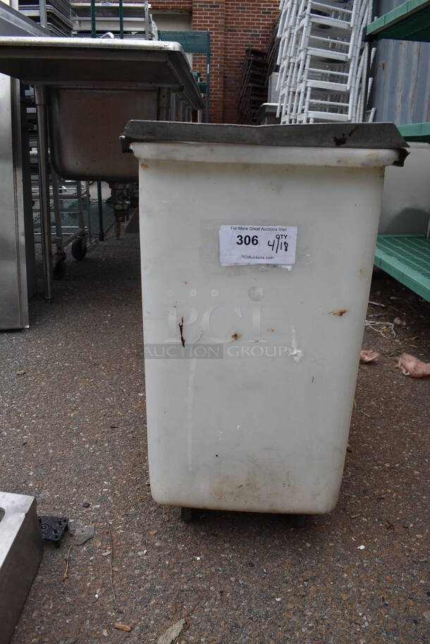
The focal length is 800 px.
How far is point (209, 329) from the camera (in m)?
1.330
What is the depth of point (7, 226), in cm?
219.4
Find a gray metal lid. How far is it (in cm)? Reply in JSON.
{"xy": [268, 135], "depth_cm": 124.5}
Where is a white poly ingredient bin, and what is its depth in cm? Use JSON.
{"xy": [254, 305], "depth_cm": 132.1}
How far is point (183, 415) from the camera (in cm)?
137.0
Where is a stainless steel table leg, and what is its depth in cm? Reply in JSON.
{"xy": [45, 187], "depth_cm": 237.2}
